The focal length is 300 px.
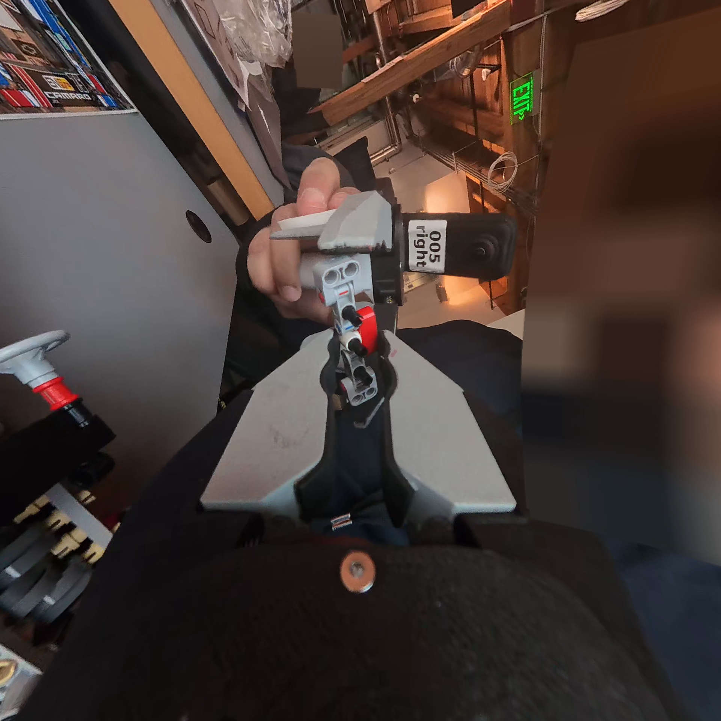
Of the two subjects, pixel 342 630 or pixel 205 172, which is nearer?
pixel 342 630

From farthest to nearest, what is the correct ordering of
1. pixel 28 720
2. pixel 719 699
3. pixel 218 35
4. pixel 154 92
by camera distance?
1. pixel 218 35
2. pixel 154 92
3. pixel 719 699
4. pixel 28 720

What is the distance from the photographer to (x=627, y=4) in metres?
2.374

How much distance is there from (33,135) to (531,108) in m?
4.377

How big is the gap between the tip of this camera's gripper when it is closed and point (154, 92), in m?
0.385

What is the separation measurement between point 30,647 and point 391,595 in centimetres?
9.8

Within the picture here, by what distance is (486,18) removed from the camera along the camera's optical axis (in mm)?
2719

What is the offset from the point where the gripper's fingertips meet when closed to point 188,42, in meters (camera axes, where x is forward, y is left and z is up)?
(0.171, 0.184, 0.324)

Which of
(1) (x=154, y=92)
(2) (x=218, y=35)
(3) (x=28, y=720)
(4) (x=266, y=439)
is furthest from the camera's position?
(2) (x=218, y=35)

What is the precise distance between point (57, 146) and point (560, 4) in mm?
4217

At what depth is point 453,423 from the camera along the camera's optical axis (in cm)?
8.3

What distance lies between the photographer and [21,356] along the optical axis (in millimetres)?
83

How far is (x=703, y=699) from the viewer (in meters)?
0.145

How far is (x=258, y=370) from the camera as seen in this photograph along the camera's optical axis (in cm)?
37.9

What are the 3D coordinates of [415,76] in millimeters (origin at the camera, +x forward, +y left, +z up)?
(2913, -533, 2732)

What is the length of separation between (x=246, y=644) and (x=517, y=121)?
457.6 cm

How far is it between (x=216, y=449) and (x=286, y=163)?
1.047 m

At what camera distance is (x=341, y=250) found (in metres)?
0.108

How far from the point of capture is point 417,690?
1.53 inches

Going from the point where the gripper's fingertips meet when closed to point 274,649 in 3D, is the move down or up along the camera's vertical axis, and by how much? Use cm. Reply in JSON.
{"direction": "down", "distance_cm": 5.5}

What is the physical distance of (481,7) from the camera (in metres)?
2.994

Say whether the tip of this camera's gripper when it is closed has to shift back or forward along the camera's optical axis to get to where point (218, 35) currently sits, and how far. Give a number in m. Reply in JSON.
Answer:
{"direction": "forward", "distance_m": 0.214}

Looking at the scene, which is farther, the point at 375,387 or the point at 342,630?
the point at 375,387

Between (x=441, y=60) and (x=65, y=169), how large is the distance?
3.944 m

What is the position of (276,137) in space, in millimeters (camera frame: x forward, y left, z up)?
(728, 203, 537)

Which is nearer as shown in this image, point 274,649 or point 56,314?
point 274,649

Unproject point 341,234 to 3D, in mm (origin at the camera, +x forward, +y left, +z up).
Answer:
(105, 6, 44)
